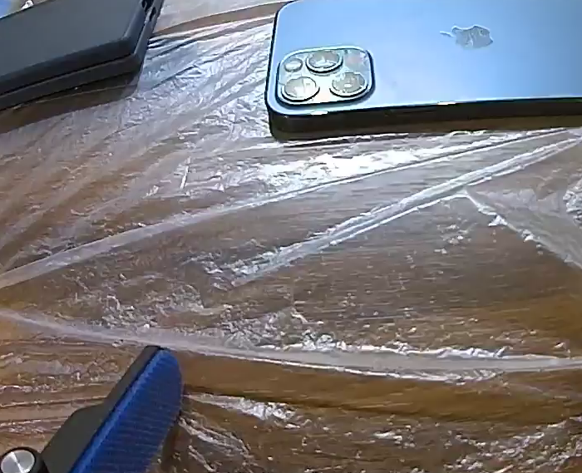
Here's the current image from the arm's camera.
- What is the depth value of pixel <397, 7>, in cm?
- 17.4 cm
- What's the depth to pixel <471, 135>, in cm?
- 14.2 cm
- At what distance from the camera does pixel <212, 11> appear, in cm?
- 19.8 cm
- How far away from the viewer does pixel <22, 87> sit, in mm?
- 184 mm
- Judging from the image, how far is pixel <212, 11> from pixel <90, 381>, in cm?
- 15.1 cm
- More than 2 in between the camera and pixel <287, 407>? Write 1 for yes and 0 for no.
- 1
